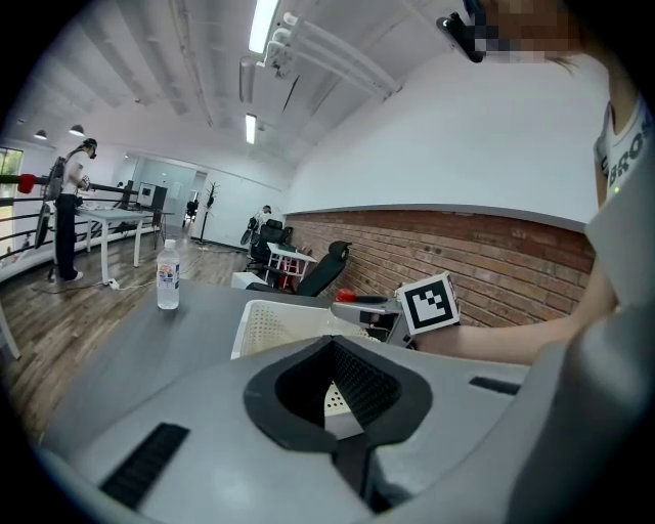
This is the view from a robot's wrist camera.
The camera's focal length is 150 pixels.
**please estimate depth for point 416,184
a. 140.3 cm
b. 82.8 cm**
b

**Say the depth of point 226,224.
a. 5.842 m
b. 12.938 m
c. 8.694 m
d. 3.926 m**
d

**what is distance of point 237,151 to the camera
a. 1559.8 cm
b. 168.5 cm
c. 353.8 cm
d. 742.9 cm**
c

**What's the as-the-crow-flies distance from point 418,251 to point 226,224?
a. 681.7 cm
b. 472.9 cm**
b

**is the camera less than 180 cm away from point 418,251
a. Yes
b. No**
a

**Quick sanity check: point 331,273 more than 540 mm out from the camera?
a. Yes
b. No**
a

